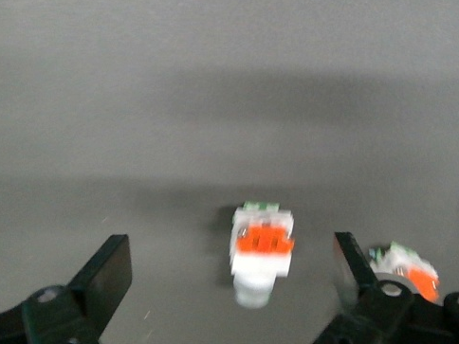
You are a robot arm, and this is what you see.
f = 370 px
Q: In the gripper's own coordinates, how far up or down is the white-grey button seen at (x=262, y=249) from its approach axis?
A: Go 2.2 centimeters down.
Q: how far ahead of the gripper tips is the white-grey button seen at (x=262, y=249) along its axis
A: Approx. 5.8 centimeters.
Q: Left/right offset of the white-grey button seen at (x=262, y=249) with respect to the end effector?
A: Should be 1.4 centimeters right.
